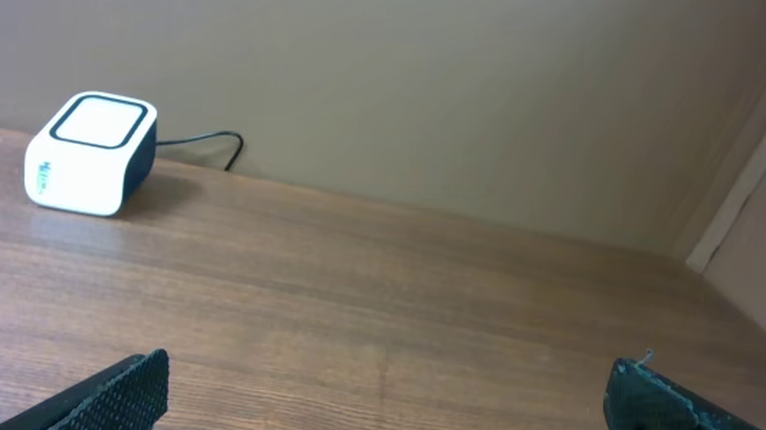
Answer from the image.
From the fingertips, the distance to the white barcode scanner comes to 449 mm.
